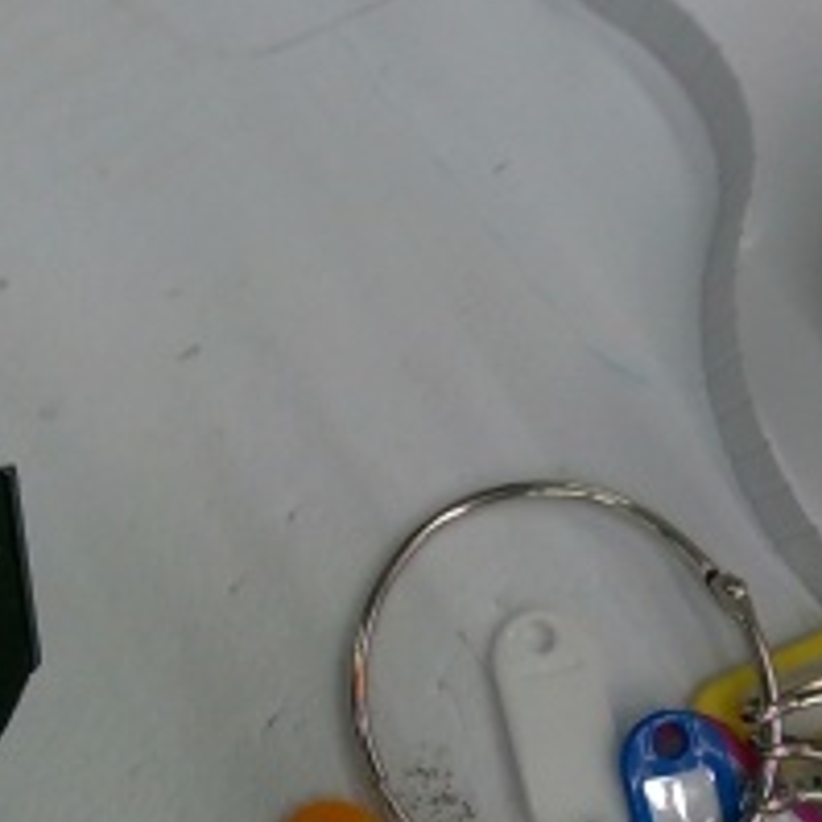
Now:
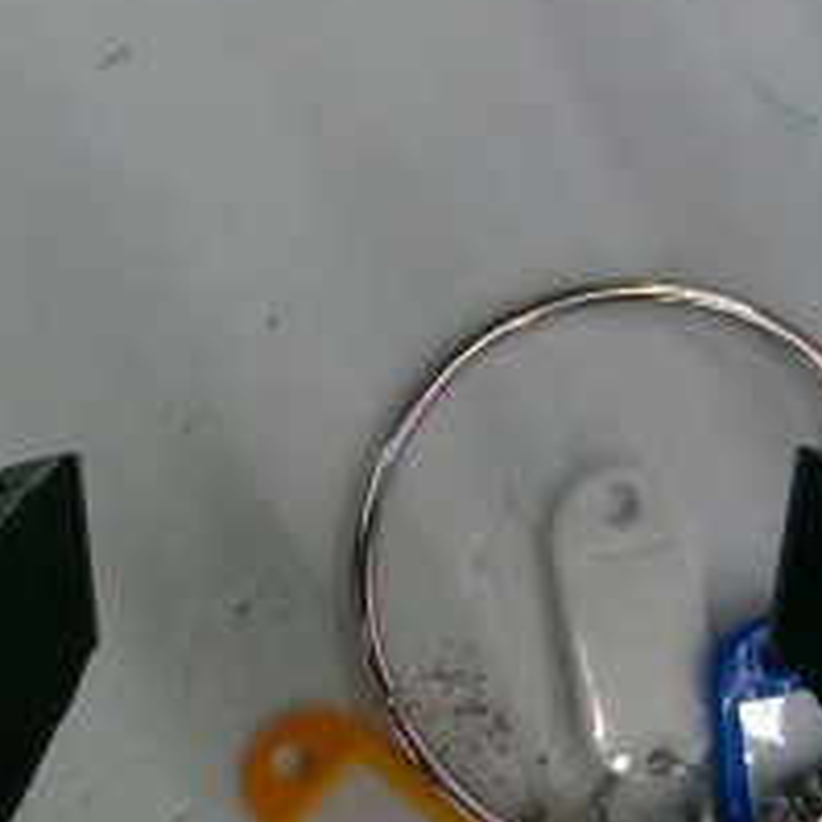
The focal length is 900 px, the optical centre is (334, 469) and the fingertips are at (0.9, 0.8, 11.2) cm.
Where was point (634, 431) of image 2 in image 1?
[546, 585]
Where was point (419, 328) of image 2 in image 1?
[390, 517]
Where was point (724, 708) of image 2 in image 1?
[633, 786]
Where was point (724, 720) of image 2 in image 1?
[635, 796]
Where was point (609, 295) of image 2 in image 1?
[520, 491]
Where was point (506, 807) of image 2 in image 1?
out of view
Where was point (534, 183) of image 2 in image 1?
[463, 422]
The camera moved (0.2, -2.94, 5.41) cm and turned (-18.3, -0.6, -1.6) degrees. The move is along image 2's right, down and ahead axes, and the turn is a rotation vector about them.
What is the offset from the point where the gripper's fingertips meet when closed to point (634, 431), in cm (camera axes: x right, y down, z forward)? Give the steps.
Match in image 1: (546, 585)
Lens distortion: small
With the camera's turn undone = (546, 585) rotated by (18.3, 0.6, 1.6) degrees = (559, 301)
Disparity in y = 301 - 431 = -130 px
Pixels from centre = 301 - 469 = -168 px
Depth = (focal length * move down - pixels from centre * move ahead) / disparity = (900 * (-2.94) - (-168) * 5.41) / (-130) = (-2646 - (-908.88)) / (-130) = -1737.12 / (-130) = 13.4 cm
Right of the camera = (x - centre x) * depth / focal length = (634 - 334) * 13.4 / 900 = 4.5 cm
Down from the camera = (y - centre y) * depth / focal length = (431 - 469) * 13.4 / 900 = -0.6 cm
Offset = (right, down, depth) - fingertips = (4.5, -0.6, 13.4) - (0.9, 0.8, 11.2) = (3.6, -1.4, 2.2) cm
Between the fingers? no
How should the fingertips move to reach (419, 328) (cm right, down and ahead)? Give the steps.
Match in image 1: (390, 517)
Lens distortion: small
With the camera's turn undone = (390, 517) rotated by (18.3, 0.6, 1.6) degrees = (404, 225)
Disparity in y = 225 - 328 = -103 px
Pixels from centre = 225 - 469 = -244 px
Depth = (focal length * move down - pixels from centre * move ahead) / disparity = (900 * (-2.94) - (-244) * 5.41) / (-103) = (-2646 - (-1320.04)) / (-103) = -1325.96 / (-103) = 12.9 cm
Right of the camera = (x - centre x) * depth / focal length = (419 - 334) * 12.9 / 900 = 1.2 cm
Down from the camera = (y - centre y) * depth / focal length = (328 - 469) * 12.9 / 900 = -2.0 cm
Offset = (right, down, depth) - fingertips = (1.2, -2.0, 12.9) - (0.9, 0.8, 11.2) = (0.3, -2.8, 1.7) cm
Between the fingers? no
